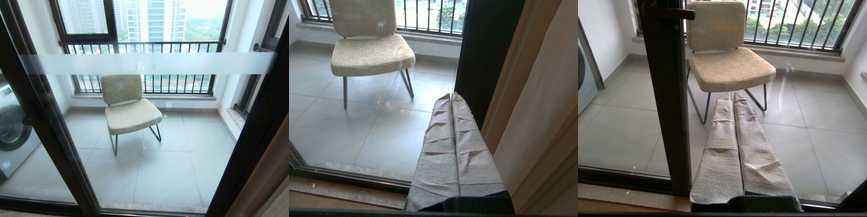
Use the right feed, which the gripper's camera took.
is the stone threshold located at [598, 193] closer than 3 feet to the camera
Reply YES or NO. NO.
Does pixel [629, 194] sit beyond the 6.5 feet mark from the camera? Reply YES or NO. NO.
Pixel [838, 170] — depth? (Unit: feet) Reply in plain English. Pixel [838, 170] has a depth from the camera of 4.5 feet.
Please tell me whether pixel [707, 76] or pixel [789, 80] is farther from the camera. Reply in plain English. Between pixel [707, 76] and pixel [789, 80], the greater distance from the camera belongs to pixel [789, 80].
